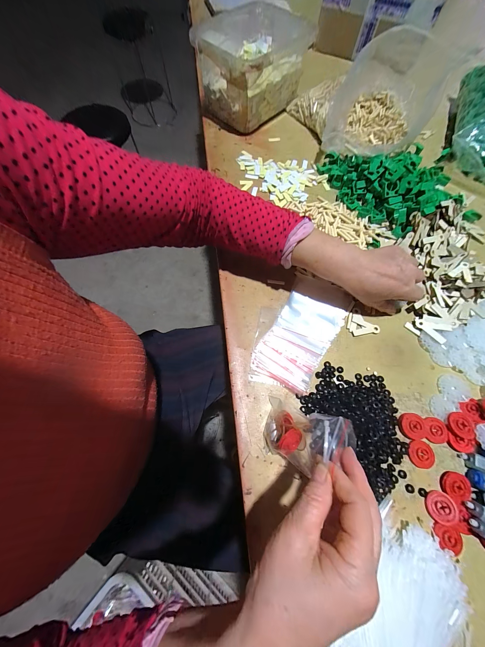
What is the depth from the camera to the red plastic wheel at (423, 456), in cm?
28.6
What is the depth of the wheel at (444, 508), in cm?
26.3
